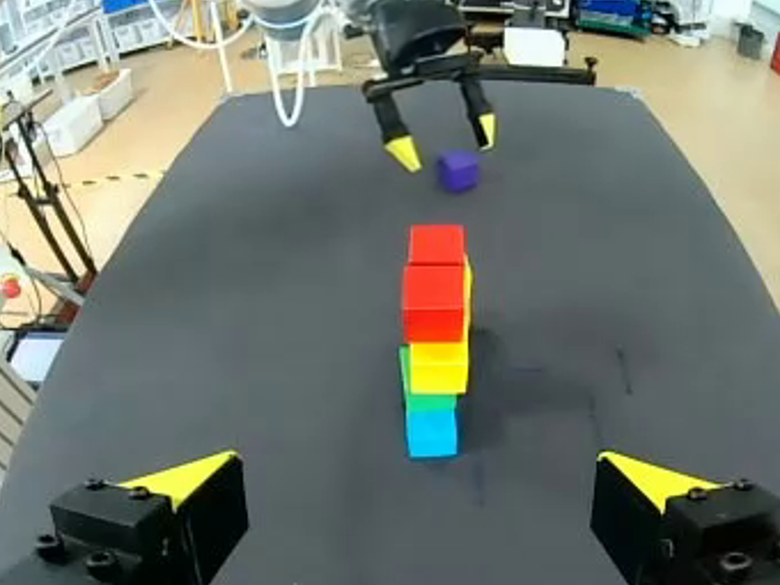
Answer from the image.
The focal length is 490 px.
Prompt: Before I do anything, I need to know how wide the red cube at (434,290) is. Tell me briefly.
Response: roughly 3.1 cm

